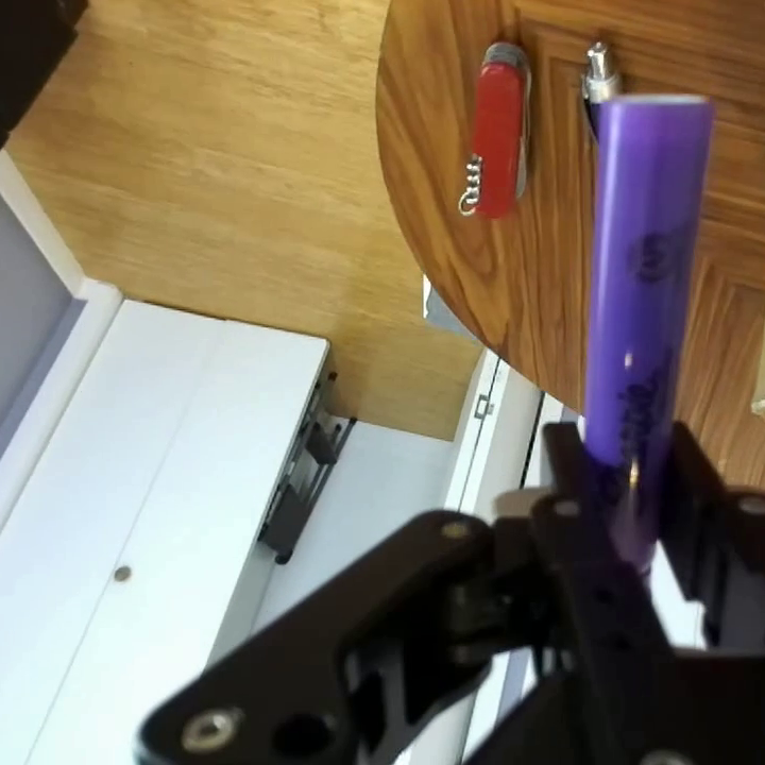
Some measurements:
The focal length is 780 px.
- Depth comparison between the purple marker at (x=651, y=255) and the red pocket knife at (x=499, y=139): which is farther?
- The red pocket knife
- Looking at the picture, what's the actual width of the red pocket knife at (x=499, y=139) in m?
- Approx. 0.022 m
